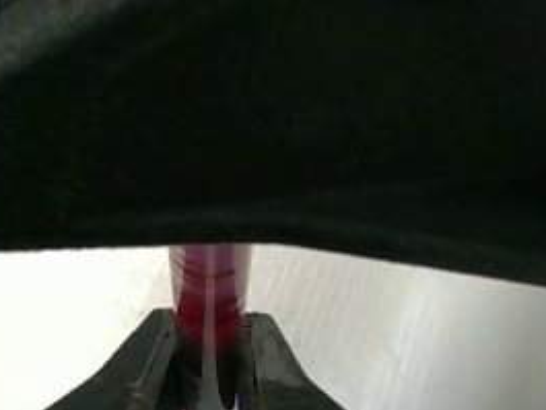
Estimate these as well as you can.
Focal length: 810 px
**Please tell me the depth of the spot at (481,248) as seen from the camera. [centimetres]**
6.6

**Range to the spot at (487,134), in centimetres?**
6.1

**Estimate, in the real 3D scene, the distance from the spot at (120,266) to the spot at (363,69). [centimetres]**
25.5

